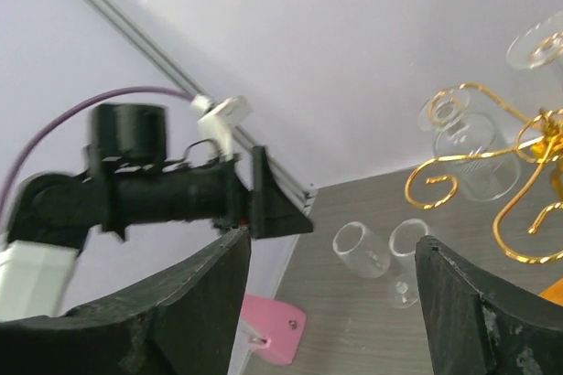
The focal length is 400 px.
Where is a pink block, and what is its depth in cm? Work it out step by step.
Location: (275, 318)
Endpoints: (261, 357), (277, 301)
Apparent size = sqrt((277 - 261)**2 + (357 - 301)**2) = 58 px
Actual size ~ 11.1 cm
Distance from the camera = focal length * actual size / apparent size = 400 * 11.1 / 58 = 76.6 cm
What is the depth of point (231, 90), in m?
0.903
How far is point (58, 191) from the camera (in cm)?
33.4
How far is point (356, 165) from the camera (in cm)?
98.6
